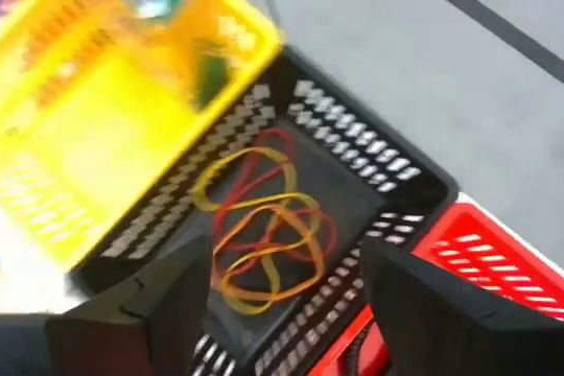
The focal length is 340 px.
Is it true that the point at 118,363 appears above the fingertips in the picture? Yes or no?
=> no
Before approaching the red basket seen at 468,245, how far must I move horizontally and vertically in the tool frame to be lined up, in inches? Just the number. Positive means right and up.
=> +3.6, -1.1
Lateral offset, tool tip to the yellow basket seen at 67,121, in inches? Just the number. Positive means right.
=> -5.3
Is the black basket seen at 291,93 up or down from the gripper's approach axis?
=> up
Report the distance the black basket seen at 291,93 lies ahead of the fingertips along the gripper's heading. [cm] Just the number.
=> 9.7
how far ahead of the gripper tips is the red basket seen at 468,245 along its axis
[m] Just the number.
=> 0.051
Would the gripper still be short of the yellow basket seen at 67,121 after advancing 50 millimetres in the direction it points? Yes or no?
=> yes
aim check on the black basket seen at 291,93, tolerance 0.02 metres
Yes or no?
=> no
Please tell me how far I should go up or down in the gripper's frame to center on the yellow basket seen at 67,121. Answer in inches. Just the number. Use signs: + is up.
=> +0.8
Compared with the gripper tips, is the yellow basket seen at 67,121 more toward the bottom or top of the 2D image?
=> top
